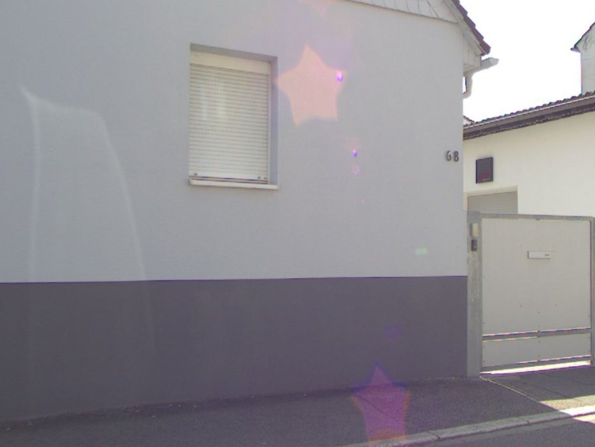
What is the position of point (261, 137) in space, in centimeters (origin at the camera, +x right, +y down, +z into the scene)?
(-35, -85, 675)

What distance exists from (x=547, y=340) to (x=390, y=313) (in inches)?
97.1

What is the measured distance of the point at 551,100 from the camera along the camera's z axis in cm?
1114

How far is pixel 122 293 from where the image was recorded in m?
5.92

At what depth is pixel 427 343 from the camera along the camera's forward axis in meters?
7.23

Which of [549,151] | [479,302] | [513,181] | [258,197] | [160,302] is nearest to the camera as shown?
[160,302]

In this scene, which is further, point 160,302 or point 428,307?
point 428,307

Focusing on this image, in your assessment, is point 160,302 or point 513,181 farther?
point 513,181

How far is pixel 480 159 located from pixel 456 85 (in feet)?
20.7

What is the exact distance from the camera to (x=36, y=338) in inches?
225

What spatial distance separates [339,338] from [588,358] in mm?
3771

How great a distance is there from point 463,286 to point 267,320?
244 centimetres

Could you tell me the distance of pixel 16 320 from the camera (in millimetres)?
5649

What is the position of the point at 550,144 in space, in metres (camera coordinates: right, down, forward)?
(4.81, -1.45, 11.86)

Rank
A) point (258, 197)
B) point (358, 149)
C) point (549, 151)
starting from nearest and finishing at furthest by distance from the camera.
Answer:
point (258, 197) < point (358, 149) < point (549, 151)

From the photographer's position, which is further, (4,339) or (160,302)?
(160,302)

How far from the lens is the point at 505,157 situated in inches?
511

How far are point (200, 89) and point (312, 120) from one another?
1142 millimetres

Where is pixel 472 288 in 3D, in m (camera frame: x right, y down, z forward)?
(2.09, 0.75, 7.52)

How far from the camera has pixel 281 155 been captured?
21.6ft

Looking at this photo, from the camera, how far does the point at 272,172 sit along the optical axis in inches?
258

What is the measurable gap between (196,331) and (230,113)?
6.87 feet

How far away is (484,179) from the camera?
13529 millimetres
